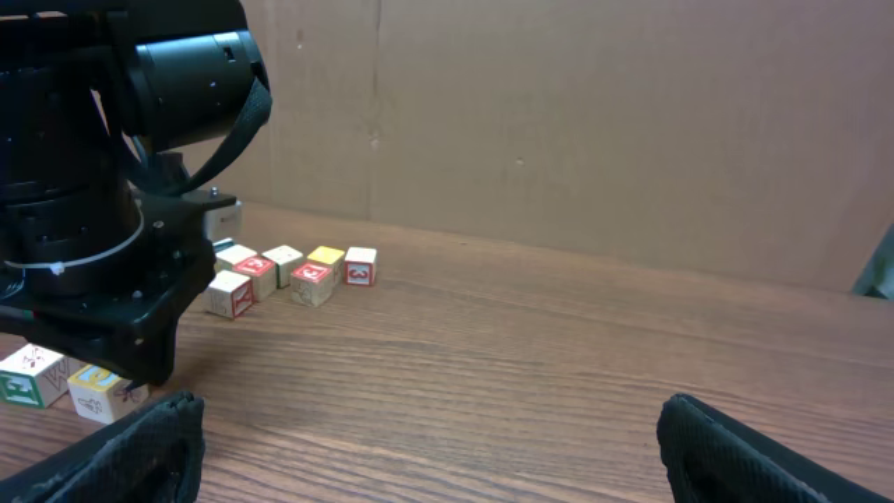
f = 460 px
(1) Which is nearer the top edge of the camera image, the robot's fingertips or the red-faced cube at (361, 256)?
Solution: the red-faced cube at (361, 256)
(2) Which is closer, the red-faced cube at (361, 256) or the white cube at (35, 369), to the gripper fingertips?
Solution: white cube
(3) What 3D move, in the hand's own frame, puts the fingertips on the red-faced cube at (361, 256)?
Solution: 8.8 cm left, 13.3 cm down, 35.7 cm forward
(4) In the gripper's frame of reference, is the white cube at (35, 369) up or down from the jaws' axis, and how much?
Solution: 12.0 cm down
